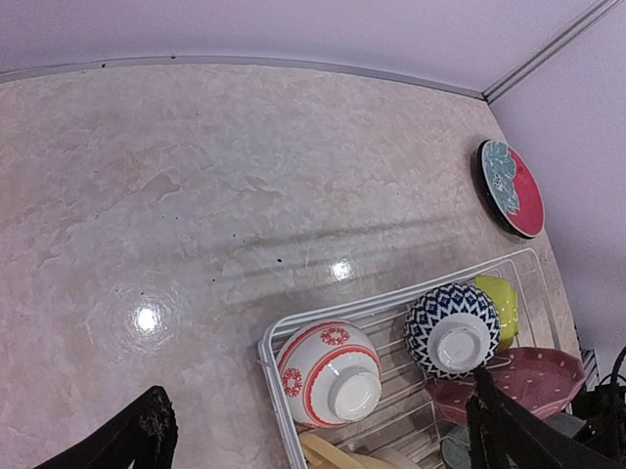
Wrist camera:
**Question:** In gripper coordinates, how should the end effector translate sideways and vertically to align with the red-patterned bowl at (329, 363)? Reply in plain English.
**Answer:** Aligning the claw with the red-patterned bowl at (329, 363) in the gripper's own frame takes 1.2 cm to the right and 12.9 cm down.

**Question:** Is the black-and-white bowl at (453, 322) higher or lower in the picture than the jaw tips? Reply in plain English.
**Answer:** In the picture, the black-and-white bowl at (453, 322) appears higher than the jaw tips.

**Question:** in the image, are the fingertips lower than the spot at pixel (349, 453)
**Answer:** No.

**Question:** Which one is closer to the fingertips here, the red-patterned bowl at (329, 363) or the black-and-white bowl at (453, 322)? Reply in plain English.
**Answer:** The red-patterned bowl is the nearer one.

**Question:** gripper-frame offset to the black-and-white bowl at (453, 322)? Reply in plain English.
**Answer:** Move the gripper 14.1 cm to the right, 13.5 cm down and 18.8 cm forward.

